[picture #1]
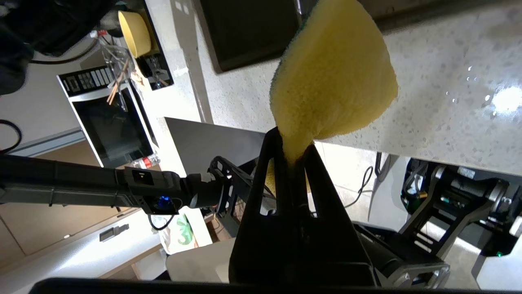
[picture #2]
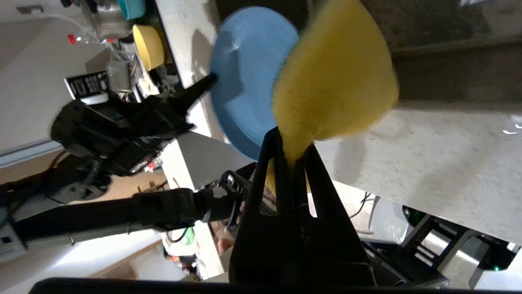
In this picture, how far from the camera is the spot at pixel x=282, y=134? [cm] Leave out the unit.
10.7
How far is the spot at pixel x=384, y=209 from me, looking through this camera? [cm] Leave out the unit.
105.1
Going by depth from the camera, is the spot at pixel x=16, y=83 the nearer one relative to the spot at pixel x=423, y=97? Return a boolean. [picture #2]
False
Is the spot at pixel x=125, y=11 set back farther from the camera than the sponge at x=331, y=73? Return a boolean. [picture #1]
True
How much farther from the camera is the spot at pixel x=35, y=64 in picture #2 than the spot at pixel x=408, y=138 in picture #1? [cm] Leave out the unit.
110.9
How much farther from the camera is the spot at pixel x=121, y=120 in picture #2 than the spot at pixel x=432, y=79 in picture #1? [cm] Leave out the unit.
19.9
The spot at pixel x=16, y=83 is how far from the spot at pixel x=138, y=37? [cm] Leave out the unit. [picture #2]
108.9
